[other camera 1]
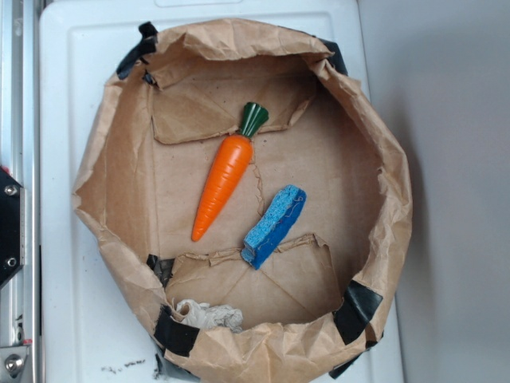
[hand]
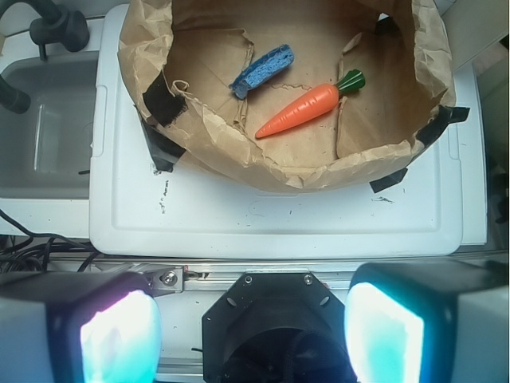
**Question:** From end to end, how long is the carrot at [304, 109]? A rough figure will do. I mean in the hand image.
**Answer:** Roughly 124 millimeters.

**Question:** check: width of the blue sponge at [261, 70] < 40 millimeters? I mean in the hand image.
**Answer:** yes

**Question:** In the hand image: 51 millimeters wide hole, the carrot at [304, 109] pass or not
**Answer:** yes

